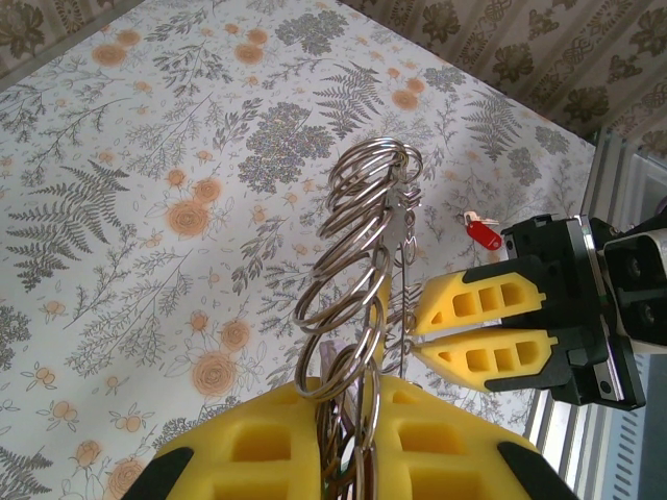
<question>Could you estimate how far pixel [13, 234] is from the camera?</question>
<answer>0.403 m</answer>
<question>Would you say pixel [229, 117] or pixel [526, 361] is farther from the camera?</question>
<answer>Pixel [229, 117]</answer>
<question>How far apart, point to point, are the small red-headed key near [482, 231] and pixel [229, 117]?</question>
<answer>0.358 m</answer>
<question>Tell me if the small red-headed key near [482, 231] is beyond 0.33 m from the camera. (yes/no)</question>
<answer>Yes</answer>
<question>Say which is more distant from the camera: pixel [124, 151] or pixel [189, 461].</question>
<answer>Pixel [124, 151]</answer>
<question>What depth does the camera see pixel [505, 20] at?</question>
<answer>0.634 m</answer>
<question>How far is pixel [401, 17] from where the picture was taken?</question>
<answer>0.710 m</answer>
